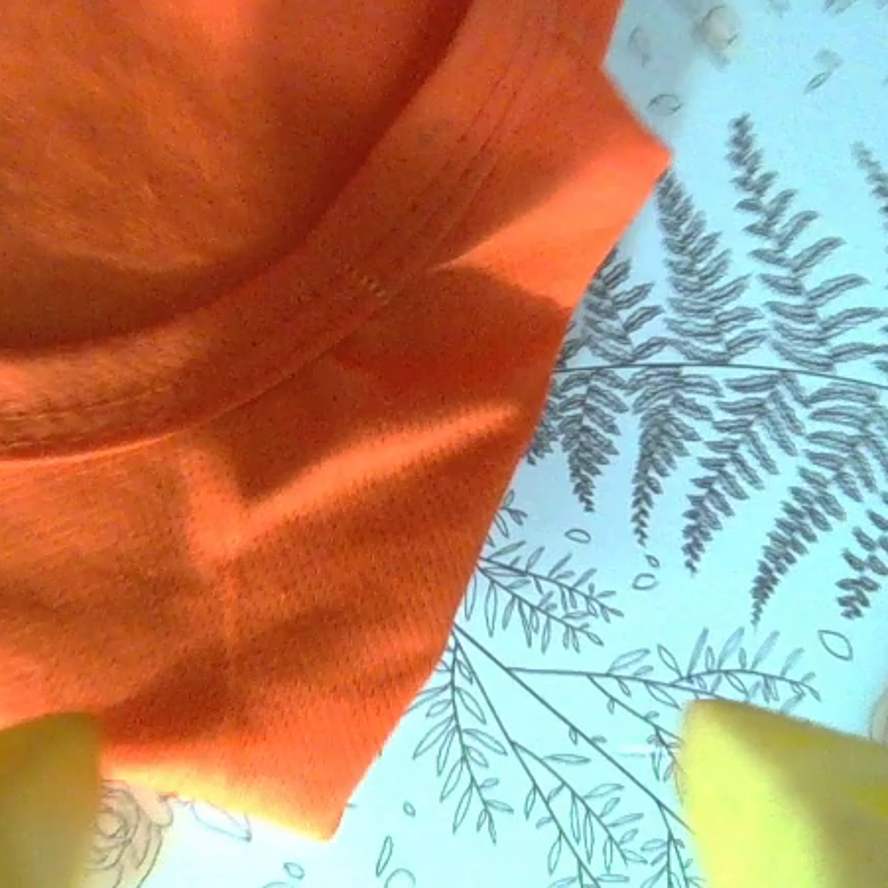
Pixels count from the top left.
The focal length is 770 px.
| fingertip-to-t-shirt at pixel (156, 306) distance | 64 mm |
